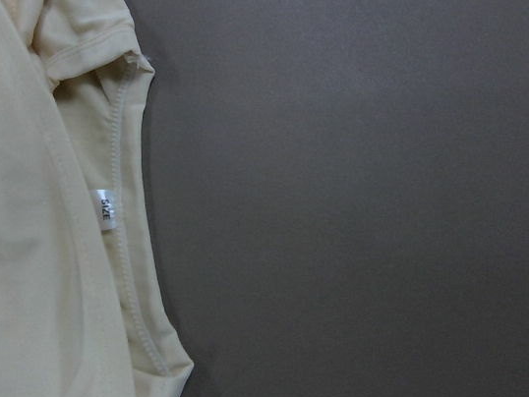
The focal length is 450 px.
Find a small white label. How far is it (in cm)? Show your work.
Pixel: (103, 199)
Opposite edges: (101, 189), (111, 228)
Size in the image = √((111 − 101)² + (228 − 189)²) = 40 px
True size ≈ 2.1 cm
Distance from the camera = focal length × true size / size in the image = 450 × 2.1 / 40 = 23.6 cm
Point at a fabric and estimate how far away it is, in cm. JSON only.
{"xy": [29, 303], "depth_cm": 22.1}
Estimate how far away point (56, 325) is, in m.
0.22
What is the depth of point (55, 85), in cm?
24.3
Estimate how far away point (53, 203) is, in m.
0.23
